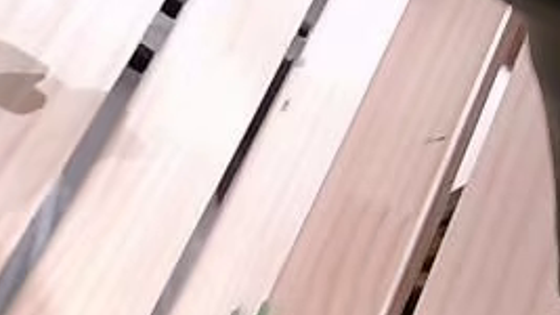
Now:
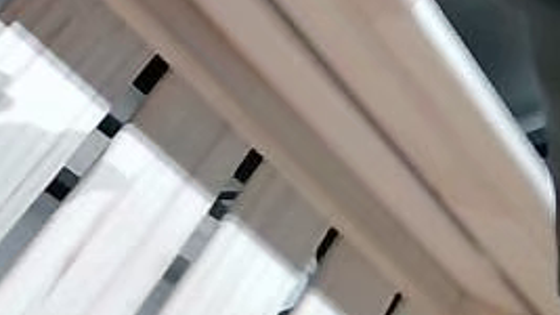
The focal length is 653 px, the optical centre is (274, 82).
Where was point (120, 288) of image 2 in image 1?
out of view
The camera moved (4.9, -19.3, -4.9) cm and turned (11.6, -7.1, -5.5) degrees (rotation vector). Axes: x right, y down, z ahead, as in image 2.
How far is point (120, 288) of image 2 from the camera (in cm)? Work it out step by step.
In image 1: out of view, so can't triangulate
Estimated depth ≈ 31.8 cm
